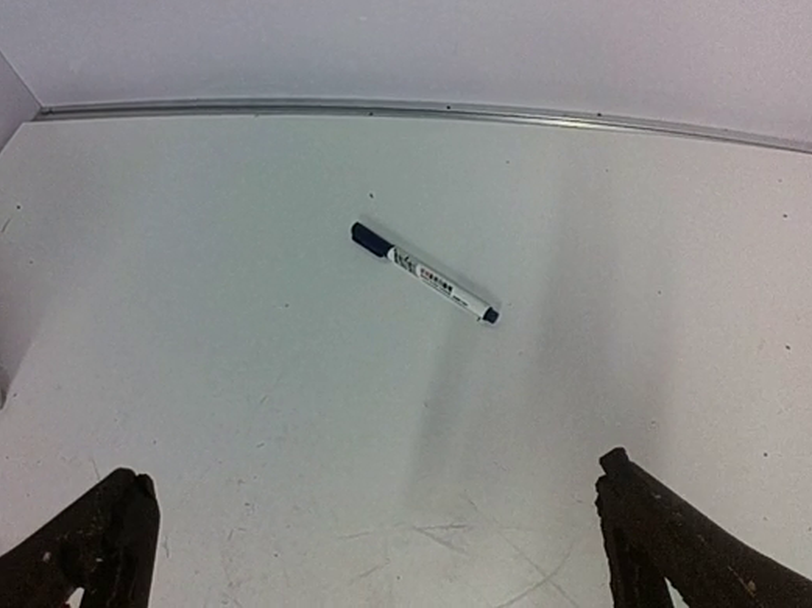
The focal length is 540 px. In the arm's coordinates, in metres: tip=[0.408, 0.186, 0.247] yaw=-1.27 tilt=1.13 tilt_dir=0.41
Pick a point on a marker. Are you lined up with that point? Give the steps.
Marker: at (363, 237)
Spot straight below the gripper: (464, 559)
Offset right in the picture ≈ -0.061 m
Offset up in the picture ≈ 0.247 m
Picture right, in the arm's axes = (cos(yaw), sin(yaw)) = (cos(-1.27), sin(-1.27)) = (0.296, -0.955)
Picture up, in the arm's axes = (-sin(yaw), cos(yaw)) = (0.955, 0.296)
Move = offset right × picture right + offset up × picture up = -0.061 × (0.296, -0.955) + 0.247 × (0.955, 0.296) = (0.218, 0.131) m
New position = tip + move = (0.408, 0.186) + (0.218, 0.131) = (0.626, 0.317) m
Distance to move = √(0.218² + 0.131²) = 0.254 m
Lined up (within 0.02 m)? 0.254 ≥ 0.02, so no
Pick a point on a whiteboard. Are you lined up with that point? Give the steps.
Whiteboard: at (349, 443)
Spot straight below the gripper: (464, 559)
Offset right in the picture ≈ -0.073 m
Offset up in the picture ≈ 0.083 m
Picture right, in the arm's axes = (cos(yaw), sin(yaw)) = (cos(-1.27), sin(-1.27)) = (0.296, -0.955)
Picture up, in the arm's axes = (-sin(yaw), cos(yaw)) = (0.955, 0.296)
Move = offset right × picture right + offset up × picture up = -0.073 × (0.296, -0.955) + 0.083 × (0.955, 0.296) = (0.058, 0.094) m
New position = tip + move = (0.408, 0.186) + (0.058, 0.094) = (0.466, 0.280) m
Distance to move = √(0.058² + 0.094²) = 0.110 m
Lined up (within 0.02 m)? 0.110 ≥ 0.02, so no
